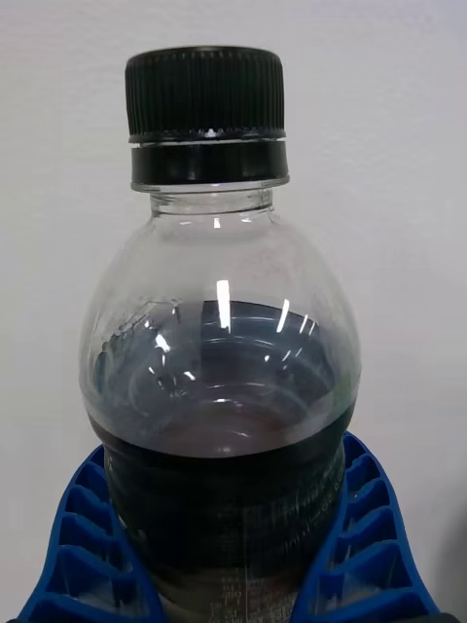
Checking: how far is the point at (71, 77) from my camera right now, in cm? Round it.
17 cm

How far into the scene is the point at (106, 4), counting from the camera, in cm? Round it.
16 cm

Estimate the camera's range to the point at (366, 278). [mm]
203 mm

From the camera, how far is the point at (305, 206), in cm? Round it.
19 cm

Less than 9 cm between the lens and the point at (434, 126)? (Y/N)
N

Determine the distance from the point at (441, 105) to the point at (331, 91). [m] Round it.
0.05 m

